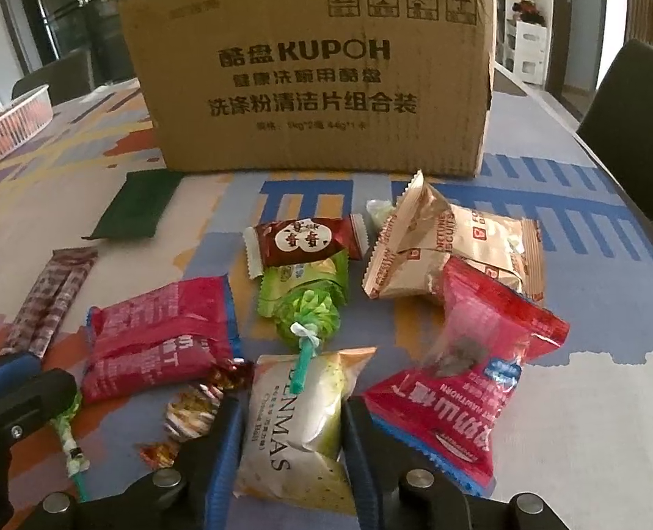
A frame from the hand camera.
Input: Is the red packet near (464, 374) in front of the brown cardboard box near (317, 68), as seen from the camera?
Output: yes
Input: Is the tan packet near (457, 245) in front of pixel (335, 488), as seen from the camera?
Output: no
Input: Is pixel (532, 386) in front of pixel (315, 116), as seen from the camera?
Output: yes
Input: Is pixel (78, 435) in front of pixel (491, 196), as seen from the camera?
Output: yes
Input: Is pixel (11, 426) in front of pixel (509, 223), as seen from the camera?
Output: yes
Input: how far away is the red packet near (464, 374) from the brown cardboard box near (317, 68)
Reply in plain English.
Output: The red packet near (464, 374) lies at a distance from the brown cardboard box near (317, 68) of about 7 in.
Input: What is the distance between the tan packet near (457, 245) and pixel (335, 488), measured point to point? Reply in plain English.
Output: The tan packet near (457, 245) and pixel (335, 488) sit about 4 in from each other.
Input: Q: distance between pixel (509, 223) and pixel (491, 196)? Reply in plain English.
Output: The vector from pixel (509, 223) to pixel (491, 196) has a length of 3 in.
